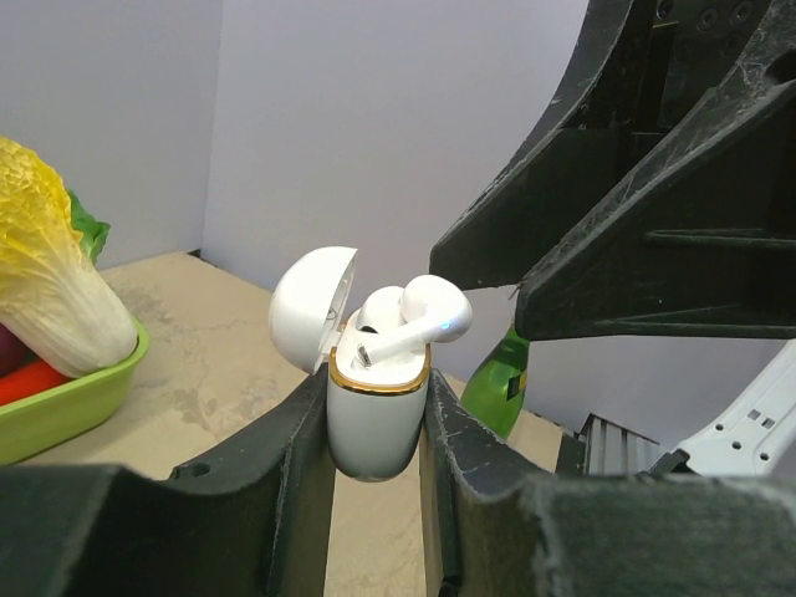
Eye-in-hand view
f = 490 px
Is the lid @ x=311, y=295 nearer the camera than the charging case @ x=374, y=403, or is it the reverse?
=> The charging case.
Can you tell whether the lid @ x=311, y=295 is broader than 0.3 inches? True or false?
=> true
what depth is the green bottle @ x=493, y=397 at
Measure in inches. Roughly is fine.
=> Looks like 21 inches.
